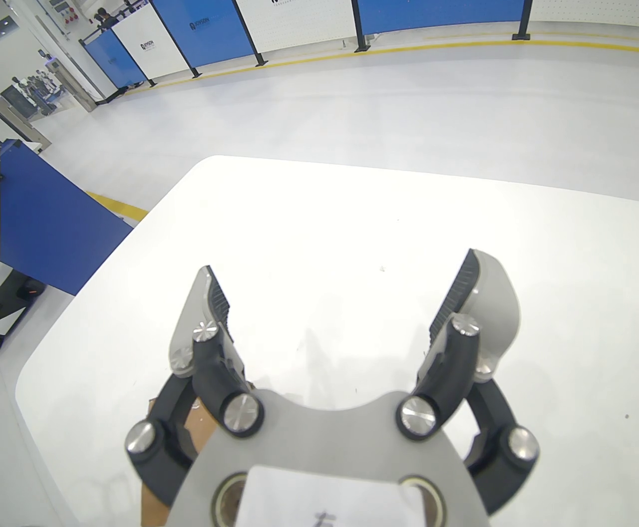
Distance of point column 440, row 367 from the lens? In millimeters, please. Roughly 70 millimeters.
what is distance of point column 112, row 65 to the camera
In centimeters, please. I'd say 407.1 centimeters.
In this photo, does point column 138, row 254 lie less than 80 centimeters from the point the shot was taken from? yep
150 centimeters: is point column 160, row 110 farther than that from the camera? yep
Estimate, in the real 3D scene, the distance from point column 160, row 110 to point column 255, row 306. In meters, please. Just about 4.297 meters.
